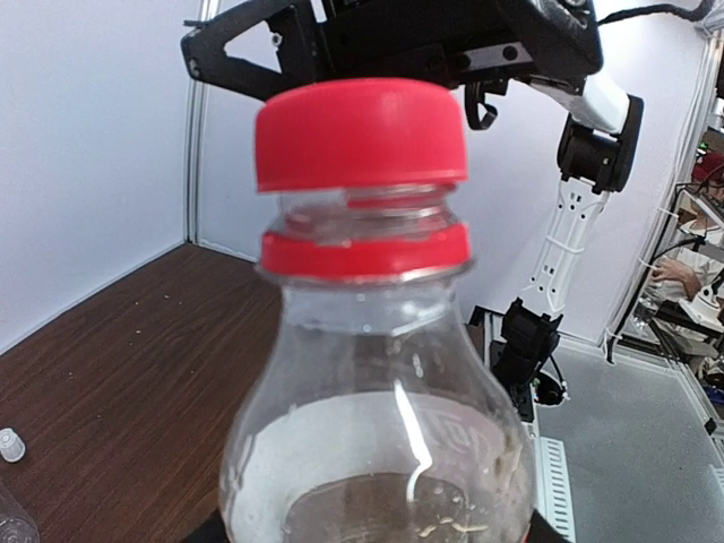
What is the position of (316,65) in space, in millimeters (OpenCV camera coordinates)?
(-22, -88, 134)

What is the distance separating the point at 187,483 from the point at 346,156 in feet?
1.354

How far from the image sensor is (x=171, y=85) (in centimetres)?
65.5

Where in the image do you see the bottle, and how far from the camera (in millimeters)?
(379, 430), 59 millimeters

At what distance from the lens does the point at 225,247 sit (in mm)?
857

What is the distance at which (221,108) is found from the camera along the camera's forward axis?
29.28 inches

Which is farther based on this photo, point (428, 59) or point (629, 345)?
point (629, 345)

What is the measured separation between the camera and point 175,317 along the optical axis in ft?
1.903

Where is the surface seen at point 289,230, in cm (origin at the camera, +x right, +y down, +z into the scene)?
(-1.3, -0.8, 5.9)

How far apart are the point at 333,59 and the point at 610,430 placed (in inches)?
25.06

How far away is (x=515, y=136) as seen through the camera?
0.629m

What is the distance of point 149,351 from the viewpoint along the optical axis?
497 millimetres

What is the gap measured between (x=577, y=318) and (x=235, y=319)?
67.7 centimetres

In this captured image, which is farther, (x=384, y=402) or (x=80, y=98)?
(x=80, y=98)

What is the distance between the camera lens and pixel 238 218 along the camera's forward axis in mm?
835

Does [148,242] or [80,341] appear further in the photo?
[148,242]

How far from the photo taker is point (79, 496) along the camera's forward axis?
273 mm

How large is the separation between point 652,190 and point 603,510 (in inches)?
22.49
